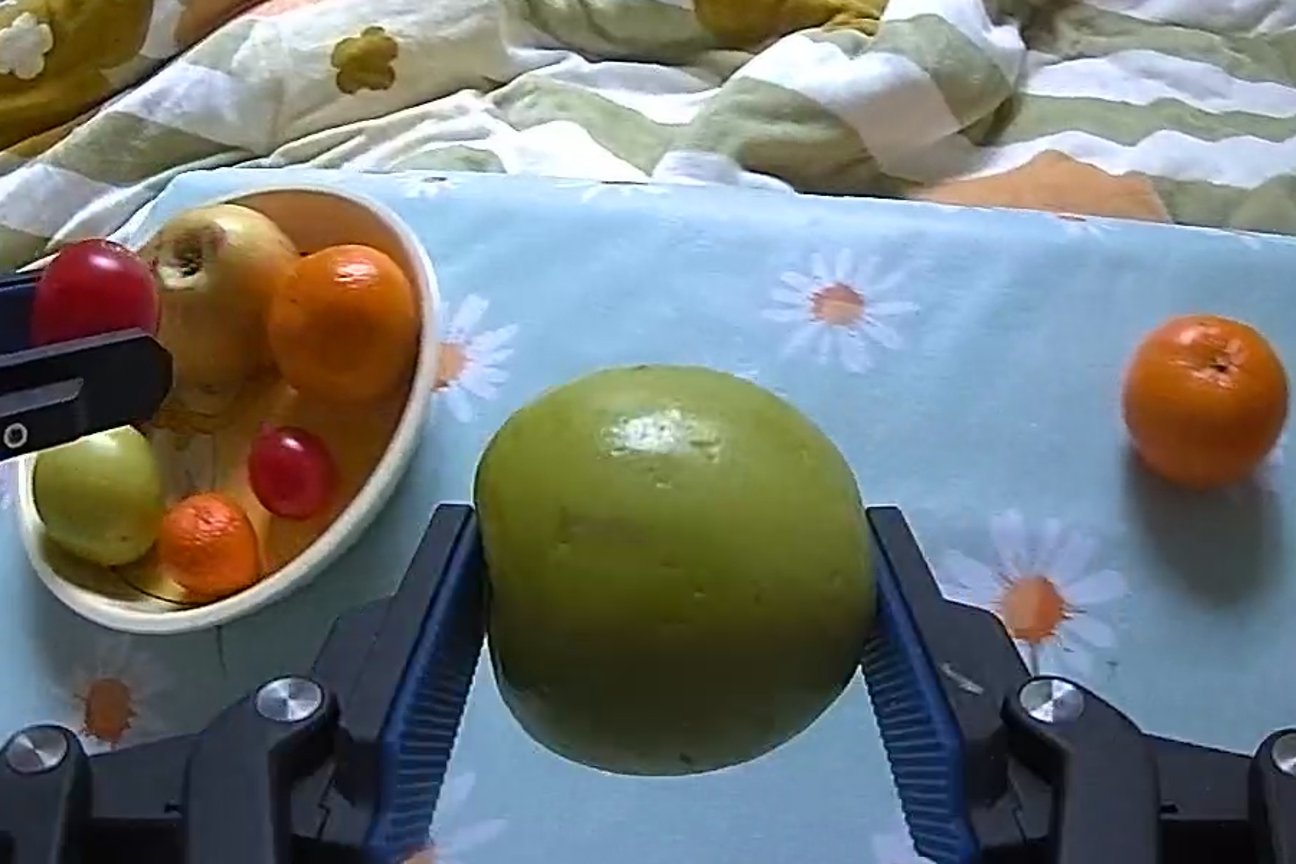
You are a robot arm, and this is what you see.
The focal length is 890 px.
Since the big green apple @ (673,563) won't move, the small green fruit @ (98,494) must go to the right in the image to meet it.
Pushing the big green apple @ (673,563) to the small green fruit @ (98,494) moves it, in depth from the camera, farther
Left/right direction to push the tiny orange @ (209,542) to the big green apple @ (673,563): right.
